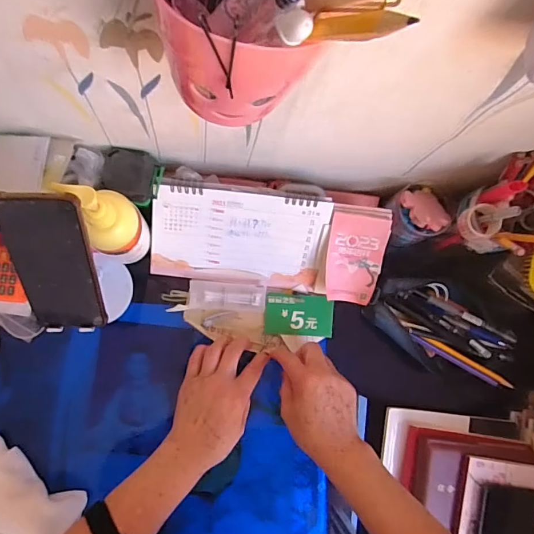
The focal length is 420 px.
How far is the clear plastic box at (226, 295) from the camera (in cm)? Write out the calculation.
Edges: (188, 294), (265, 299)
Actual size ≈ 10.2 cm
Size in the image = √((265 − 188)² + (299 − 294)²) = 77 px
Distance from the camera = focal length × actual size / size in the image = 420 × 10.2 / 77 = 55.6 cm
